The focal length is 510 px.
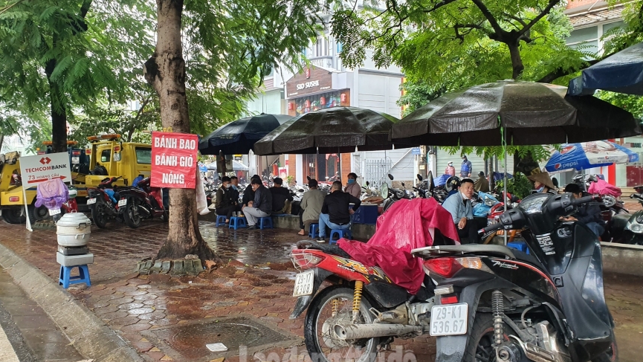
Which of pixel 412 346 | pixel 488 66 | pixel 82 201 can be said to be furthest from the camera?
pixel 82 201

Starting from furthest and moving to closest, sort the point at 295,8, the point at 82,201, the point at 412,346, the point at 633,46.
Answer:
the point at 82,201 → the point at 295,8 → the point at 633,46 → the point at 412,346

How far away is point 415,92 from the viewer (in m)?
23.0

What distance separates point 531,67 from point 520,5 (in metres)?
1.56

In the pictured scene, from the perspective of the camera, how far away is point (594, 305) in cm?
345

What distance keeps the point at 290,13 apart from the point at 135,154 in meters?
7.69

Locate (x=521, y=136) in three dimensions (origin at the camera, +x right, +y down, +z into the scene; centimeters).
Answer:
(319, -71, 821)

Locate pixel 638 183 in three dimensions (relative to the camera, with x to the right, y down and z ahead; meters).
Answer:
(14.30, 0.10, 23.32)

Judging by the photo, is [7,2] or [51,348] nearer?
[51,348]

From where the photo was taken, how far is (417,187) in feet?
43.4

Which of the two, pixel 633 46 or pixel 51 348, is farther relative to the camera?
pixel 633 46

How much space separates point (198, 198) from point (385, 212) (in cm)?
391

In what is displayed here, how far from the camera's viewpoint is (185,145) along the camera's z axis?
693cm

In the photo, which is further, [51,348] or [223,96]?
[223,96]

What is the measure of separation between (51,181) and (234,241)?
12.5 feet

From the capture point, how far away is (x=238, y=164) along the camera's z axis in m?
31.6

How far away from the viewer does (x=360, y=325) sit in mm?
3434

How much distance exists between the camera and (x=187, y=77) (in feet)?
45.1

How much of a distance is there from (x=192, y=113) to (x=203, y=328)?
406 inches

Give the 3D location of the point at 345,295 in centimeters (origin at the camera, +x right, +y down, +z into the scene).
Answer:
(17, 82, 363)

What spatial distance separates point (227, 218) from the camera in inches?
511

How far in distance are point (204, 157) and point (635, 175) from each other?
2040cm

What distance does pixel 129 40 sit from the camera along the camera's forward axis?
45.0 ft
